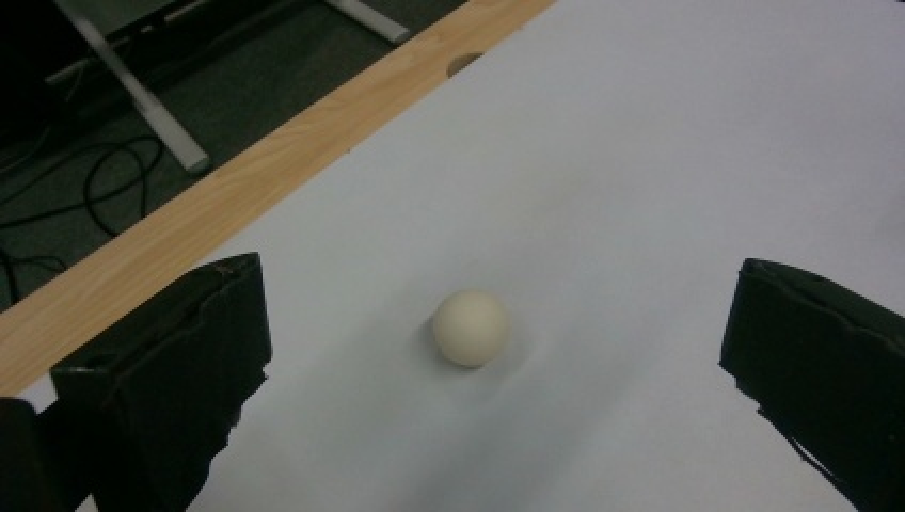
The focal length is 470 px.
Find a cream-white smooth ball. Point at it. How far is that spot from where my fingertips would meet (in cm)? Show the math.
Where the fingertips would meet: pixel (491, 287), depth ≈ 11.4 cm
Cream-white smooth ball: pixel (470, 316), depth ≈ 23.0 cm
Forward = object depth - fingertip depth = 23.0 - 11.4 = 11.6 cm
Right of the fingertips ≈ -0.1 cm
Down from the fingertips ≈ 2.2 cm
Distance = sqrt(forward^2 + right^2 + down^2) = sqrt(11.6^2 + (-0.1)^2 + 2.2^2) = 11.8 cm
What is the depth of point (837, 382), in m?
0.065
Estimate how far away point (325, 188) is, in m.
0.338
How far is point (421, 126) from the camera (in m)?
0.363
